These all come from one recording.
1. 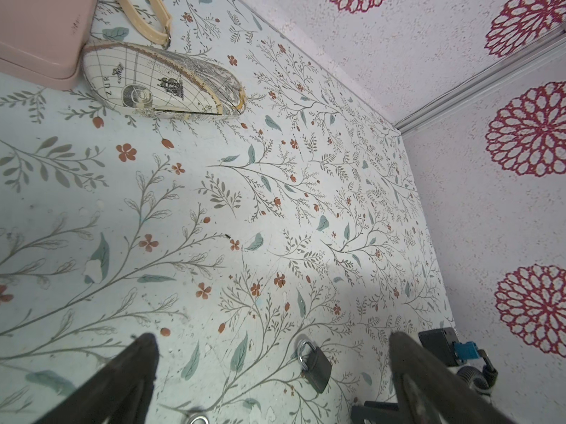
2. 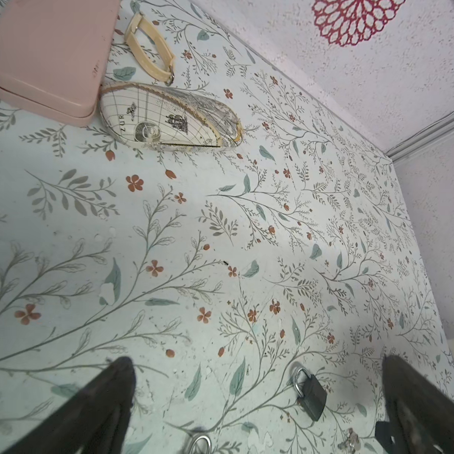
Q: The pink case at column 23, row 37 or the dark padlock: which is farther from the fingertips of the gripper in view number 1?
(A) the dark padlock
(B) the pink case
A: (B) the pink case
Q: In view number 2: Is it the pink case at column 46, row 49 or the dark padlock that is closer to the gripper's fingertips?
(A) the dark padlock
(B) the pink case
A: (A) the dark padlock
